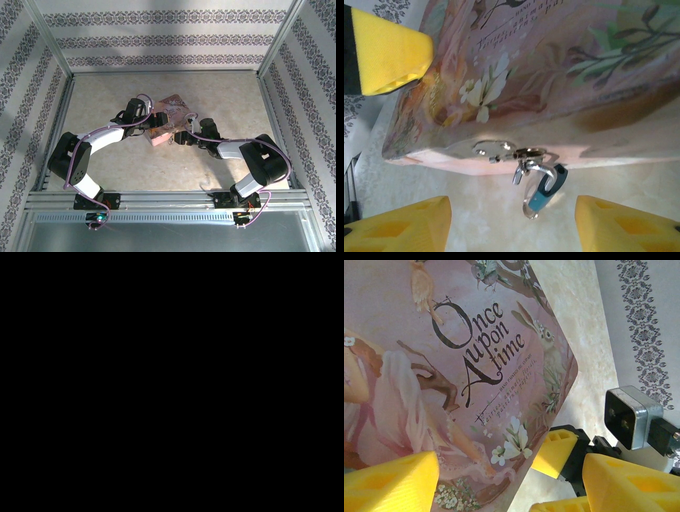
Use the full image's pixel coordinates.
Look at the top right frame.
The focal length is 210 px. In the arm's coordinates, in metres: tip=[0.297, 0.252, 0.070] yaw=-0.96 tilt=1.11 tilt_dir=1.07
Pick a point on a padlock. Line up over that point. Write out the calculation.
Padlock: at (546, 191)
Spot straight below the gripper: (573, 213)
Offset right in the picture ≈ 0.002 m
Offset up in the picture ≈ 0.010 m
Picture right, in the arm's axes = (cos(yaw), sin(yaw)) = (cos(-0.96), sin(-0.96)) = (0.574, -0.819)
Picture up, in the arm's axes = (-sin(yaw), cos(yaw)) = (0.819, 0.574)
Move = offset right × picture right + offset up × picture up = 0.002 × (0.574, -0.819) + 0.010 × (0.819, 0.574) = (0.009, 0.004) m
Target = tip + move = (0.297, 0.252) + (0.009, 0.004) = (0.306, 0.256) m
Distance to move = √(0.009² + 0.004²) = 0.010 m
Lined up before the move (within 0.02 m)? 0.010 < 0.02, so yes
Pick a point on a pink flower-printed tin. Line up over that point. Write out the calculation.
Pink flower-printed tin: at (564, 68)
Spot straight below the gripper: (573, 213)
Offset right in the picture ≈ 0.046 m (measured in the arm's xy plane; from this camera angle, the point appears left of the landing spot)
Offset up in the picture ≈ 0.034 m
Picture right, in the arm's axes = (cos(yaw), sin(yaw)) = (cos(-0.96), sin(-0.96)) = (0.574, -0.819)
Picture up, in the arm's axes = (-sin(yaw), cos(yaw)) = (0.819, 0.574)
Move = offset right × picture right + offset up × picture up = 0.046 × (0.574, -0.819) + 0.034 × (0.819, 0.574) = (0.054, -0.018) m
Target = tip + move = (0.297, 0.252) + (0.054, -0.018) = (0.351, 0.234) m
Distance to move = √(0.054² + (-0.018)²) = 0.057 m
Lined up before the move (within 0.02 m)? 0.057 ≥ 0.02, so no
